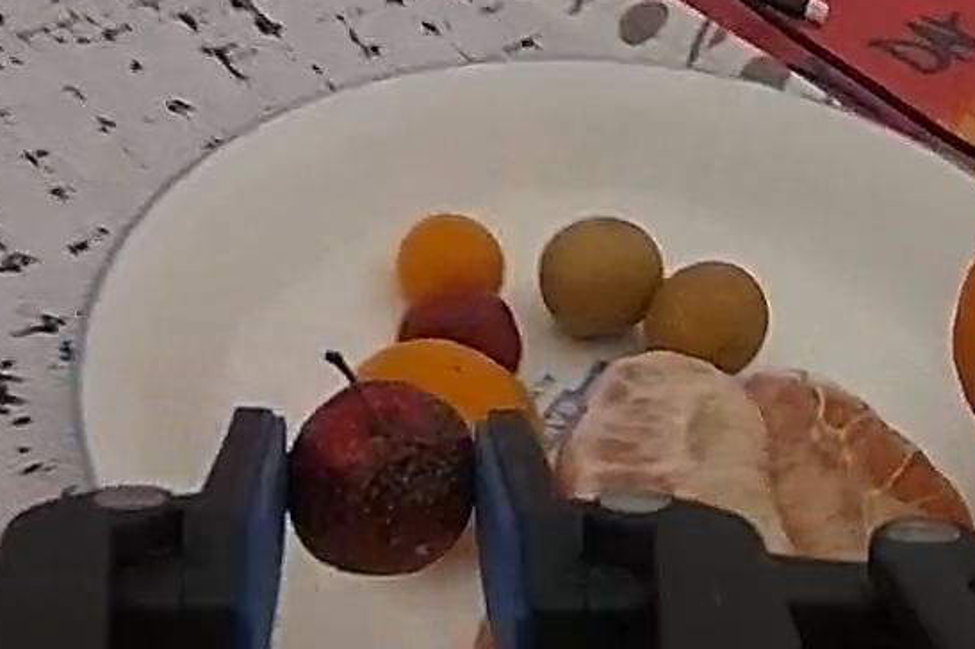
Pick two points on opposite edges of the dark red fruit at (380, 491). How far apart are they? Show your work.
Real size ≈ 2.1 cm
Endpoints: (380, 382), (380, 575)
Size in the image = 575 − 382 = 193 px
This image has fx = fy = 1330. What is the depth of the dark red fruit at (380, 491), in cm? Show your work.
Depth = focal length × real size / size in the image = 1330 × 2.1 / 193 = 14.5 cm
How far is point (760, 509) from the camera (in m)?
0.226
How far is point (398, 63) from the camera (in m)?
0.395
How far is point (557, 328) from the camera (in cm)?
28.8
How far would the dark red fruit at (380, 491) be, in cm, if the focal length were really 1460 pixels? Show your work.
Depth = focal length × real size / size in the image = 1460 × 2.1 / 193 = 15.9 cm
